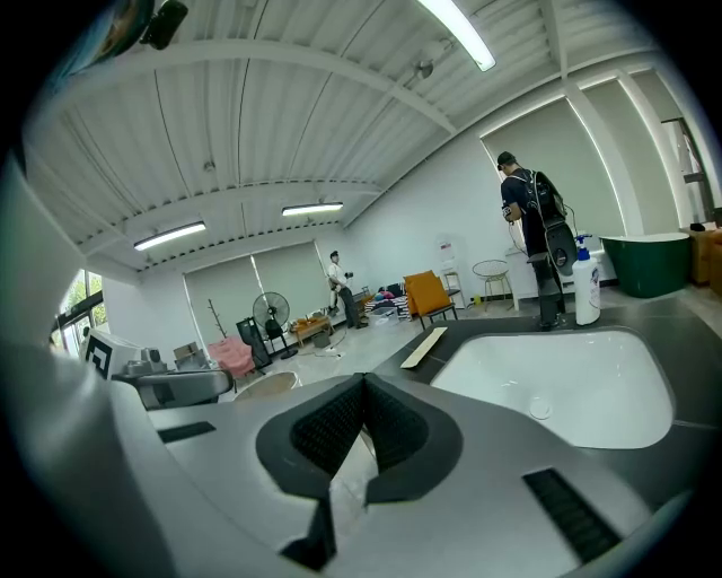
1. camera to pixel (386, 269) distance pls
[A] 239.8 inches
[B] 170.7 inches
B
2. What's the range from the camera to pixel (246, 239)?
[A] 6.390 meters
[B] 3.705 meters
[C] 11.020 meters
B
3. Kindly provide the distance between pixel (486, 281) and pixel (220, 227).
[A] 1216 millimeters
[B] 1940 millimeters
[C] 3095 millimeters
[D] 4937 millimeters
D
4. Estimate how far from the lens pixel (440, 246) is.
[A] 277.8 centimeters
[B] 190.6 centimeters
A
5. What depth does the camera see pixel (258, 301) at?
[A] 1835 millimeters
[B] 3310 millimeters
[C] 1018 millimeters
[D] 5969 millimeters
B
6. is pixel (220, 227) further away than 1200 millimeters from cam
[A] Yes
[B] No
A
